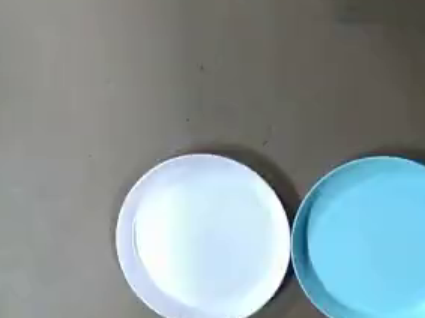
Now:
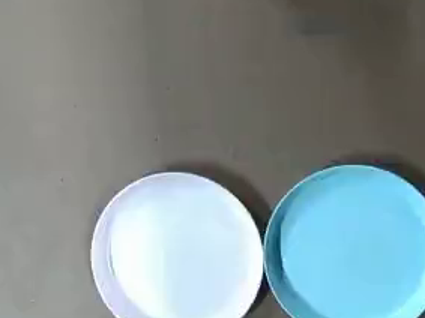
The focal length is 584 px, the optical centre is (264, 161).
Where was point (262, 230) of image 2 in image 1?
[290, 217]
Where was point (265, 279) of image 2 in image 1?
[291, 267]
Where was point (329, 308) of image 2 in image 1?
[353, 299]
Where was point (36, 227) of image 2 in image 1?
[61, 202]
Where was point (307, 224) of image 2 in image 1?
[336, 213]
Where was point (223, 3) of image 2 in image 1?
out of view
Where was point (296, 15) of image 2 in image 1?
[337, 2]
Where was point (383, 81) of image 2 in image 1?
[422, 74]
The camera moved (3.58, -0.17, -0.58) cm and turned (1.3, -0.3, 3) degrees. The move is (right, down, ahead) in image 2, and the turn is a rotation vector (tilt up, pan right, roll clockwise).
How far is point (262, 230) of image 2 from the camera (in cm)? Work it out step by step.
In image 1: (290, 217)
Lens distortion: small
Without the rotation = (290, 217) rotated by (-1.3, 0.3, -3) degrees = (296, 229)
Disparity in x = 296 - 262 = 34 px
Pixels from centre = 296 - 264 = 32 px
Depth = (focal length × move right - pixels from centre × move ahead) / disparity = (584 × 3.58 - 32 × (-0.58)) / 34 = (2090.72 - (-18.56)) / 34 = 2109.28 / 34 = 62.0 cm
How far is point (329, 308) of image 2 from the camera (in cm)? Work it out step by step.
In image 1: (353, 299)
Lens distortion: small
Without the rotation = (353, 299) rotated by (-1.3, 0.3, -3) degrees = (364, 308)
Disparity in x = 364 - 329 = 35 px
Pixels from centre = 364 - 264 = 100 px
Depth = (focal length × move right - pixels from centre × move ahead) / disparity = (584 × 3.58 - 100 × (-0.58)) / 35 = (2090.72 - (-58)) / 35 = 2148.72 / 35 = 61.4 cm
